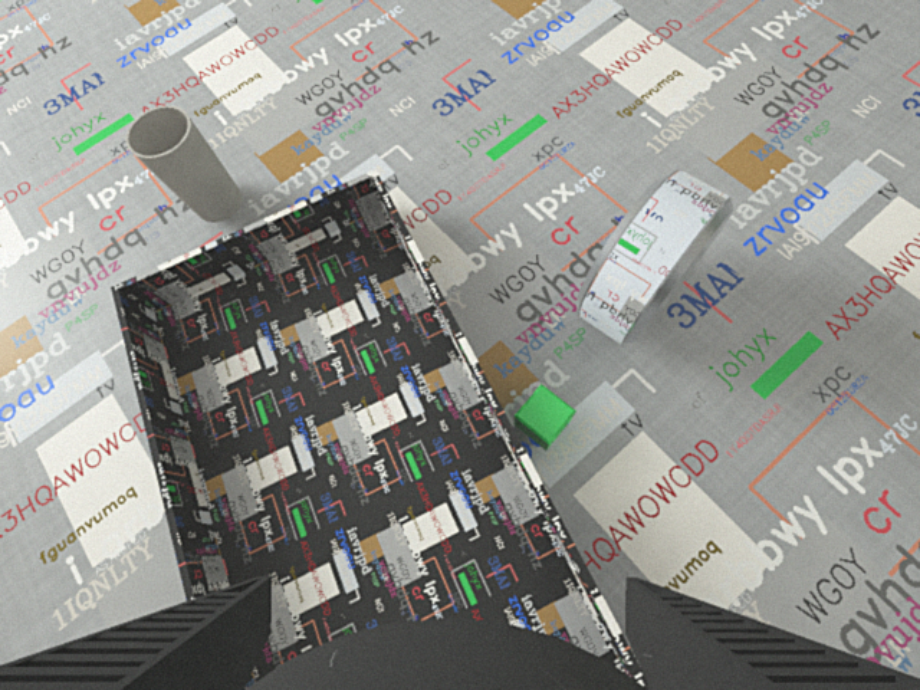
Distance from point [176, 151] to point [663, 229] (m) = 0.260
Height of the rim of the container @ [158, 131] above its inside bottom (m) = 0.057
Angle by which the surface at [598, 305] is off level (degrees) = 77
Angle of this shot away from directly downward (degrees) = 21
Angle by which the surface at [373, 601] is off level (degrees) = 0
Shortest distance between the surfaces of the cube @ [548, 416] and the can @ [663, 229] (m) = 0.040
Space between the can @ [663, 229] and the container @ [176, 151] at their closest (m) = 0.232
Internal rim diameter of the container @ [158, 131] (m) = 0.035
